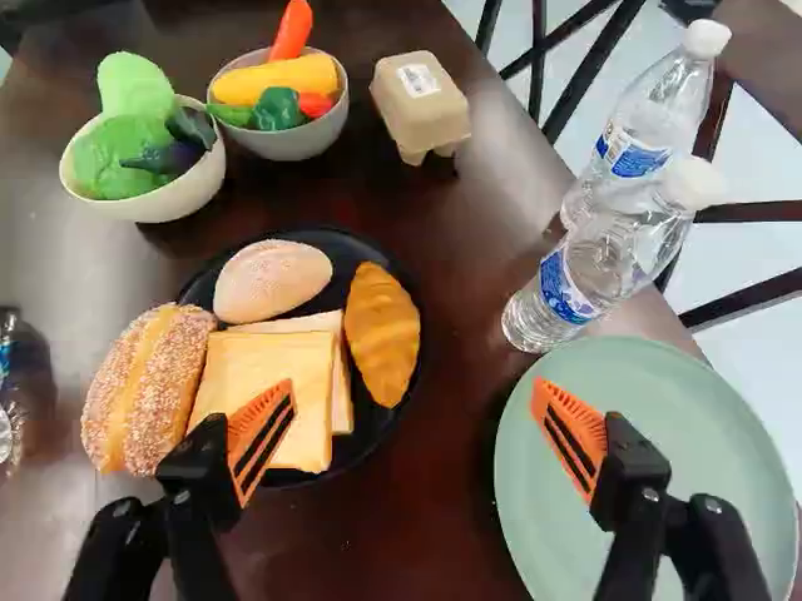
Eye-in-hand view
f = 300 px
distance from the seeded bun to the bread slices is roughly 5.9 cm
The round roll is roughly 6.6 cm across.
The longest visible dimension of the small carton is 13.8 cm.
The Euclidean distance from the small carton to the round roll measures 25.9 cm.
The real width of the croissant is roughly 6.6 cm.
